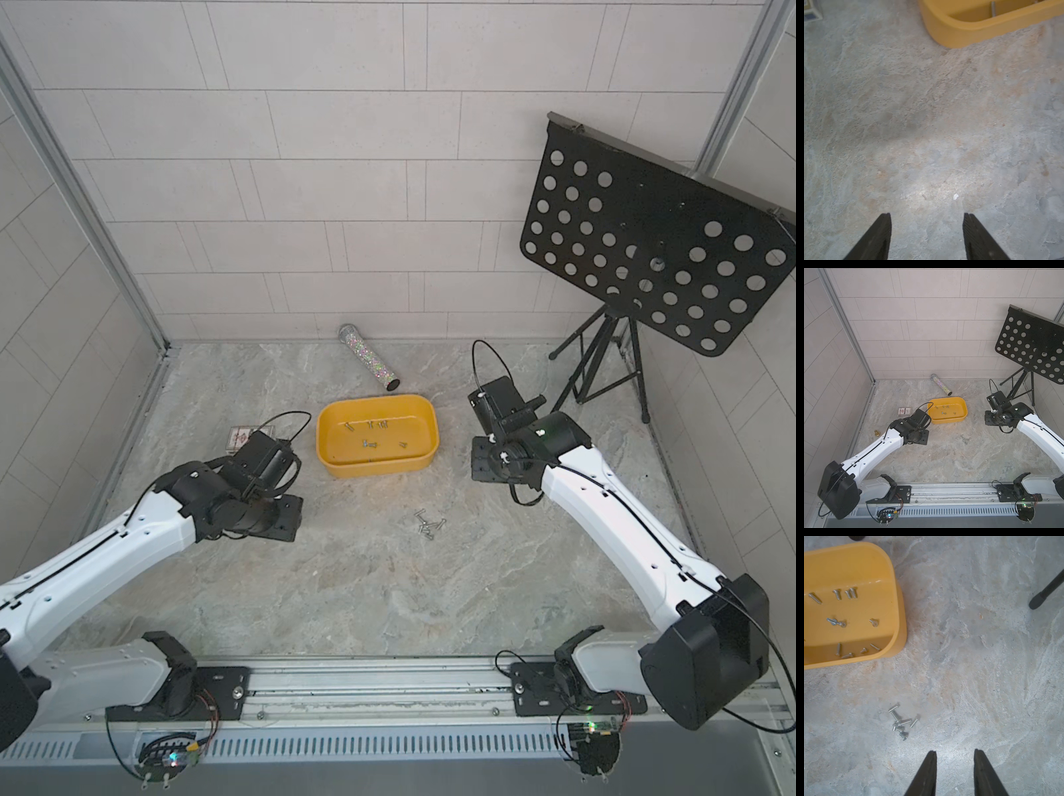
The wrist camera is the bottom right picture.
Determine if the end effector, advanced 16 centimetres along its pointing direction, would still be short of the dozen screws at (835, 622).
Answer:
yes
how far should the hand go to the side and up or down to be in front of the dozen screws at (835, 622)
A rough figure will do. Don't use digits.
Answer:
twenty-four centimetres left and four centimetres up
